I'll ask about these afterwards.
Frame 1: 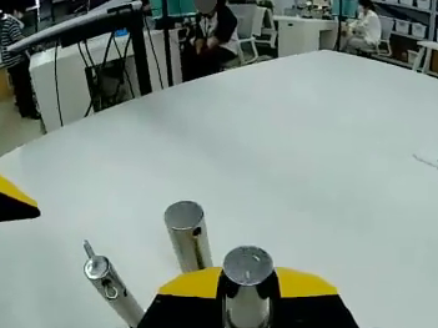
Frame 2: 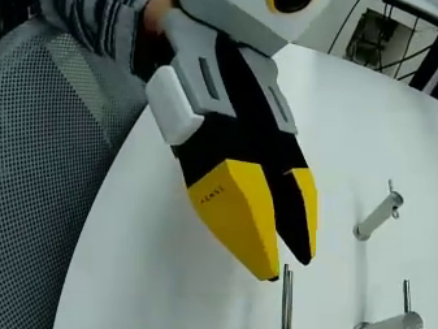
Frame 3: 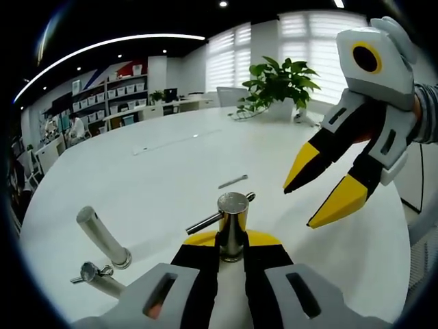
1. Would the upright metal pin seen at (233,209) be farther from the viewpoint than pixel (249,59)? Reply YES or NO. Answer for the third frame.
NO
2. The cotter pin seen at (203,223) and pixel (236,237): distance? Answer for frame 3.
31 mm
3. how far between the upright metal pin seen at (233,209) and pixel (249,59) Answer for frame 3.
3325 mm
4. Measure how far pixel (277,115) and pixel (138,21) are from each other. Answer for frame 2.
101 mm
